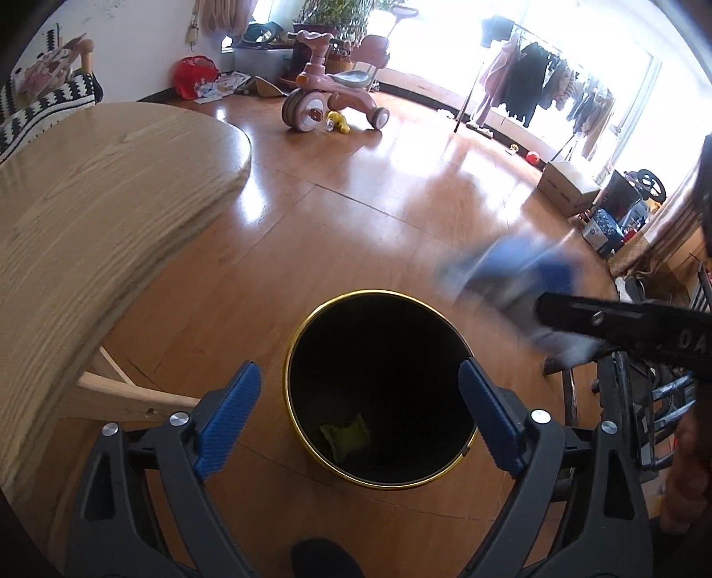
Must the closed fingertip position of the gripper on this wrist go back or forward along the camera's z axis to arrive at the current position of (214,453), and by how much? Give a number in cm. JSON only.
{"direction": "back", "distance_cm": 6.8}

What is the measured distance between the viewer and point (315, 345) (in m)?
0.367

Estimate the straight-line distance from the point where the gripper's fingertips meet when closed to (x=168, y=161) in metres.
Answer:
0.175

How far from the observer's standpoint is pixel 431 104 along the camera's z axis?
235.5 cm

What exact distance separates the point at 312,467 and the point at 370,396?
0.171m

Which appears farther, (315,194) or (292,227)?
(315,194)

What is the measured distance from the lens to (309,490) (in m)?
0.379

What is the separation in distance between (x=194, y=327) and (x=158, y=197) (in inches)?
18.68

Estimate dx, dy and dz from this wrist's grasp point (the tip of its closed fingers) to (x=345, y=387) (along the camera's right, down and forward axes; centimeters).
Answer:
(-2.2, 13.9, 33.0)

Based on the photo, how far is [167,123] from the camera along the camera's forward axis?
6.77 inches

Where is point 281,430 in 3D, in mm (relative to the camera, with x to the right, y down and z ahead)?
(-138, 259, 436)

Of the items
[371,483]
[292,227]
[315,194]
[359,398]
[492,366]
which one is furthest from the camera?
[315,194]

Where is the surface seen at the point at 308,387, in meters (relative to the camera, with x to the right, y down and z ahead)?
(-0.083, 0.166, 0.435)

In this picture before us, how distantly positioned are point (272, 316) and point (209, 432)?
20.81 inches

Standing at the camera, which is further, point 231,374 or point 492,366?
point 492,366

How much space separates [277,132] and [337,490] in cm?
139.7

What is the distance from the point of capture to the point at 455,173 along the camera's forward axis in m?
1.324

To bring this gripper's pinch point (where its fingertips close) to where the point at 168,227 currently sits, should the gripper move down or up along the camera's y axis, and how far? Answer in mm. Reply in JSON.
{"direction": "up", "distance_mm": 64}

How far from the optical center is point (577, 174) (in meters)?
1.477

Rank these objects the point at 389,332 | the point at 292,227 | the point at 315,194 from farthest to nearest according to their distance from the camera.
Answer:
1. the point at 315,194
2. the point at 292,227
3. the point at 389,332

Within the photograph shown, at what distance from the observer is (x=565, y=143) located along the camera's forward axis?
6.090 feet

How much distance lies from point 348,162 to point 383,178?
0.551ft

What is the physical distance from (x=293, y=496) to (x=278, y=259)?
0.540 meters

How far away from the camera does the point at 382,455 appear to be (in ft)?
1.313

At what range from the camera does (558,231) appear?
134.1 cm

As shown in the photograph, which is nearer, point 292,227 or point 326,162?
point 292,227

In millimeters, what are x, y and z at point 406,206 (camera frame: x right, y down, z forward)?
(180, -300, 965)
